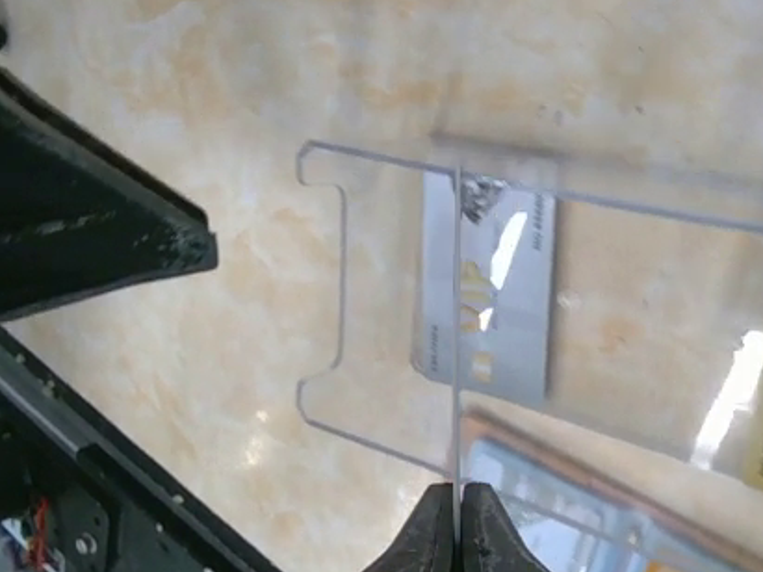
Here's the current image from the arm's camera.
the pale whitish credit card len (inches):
3
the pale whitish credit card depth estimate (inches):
11
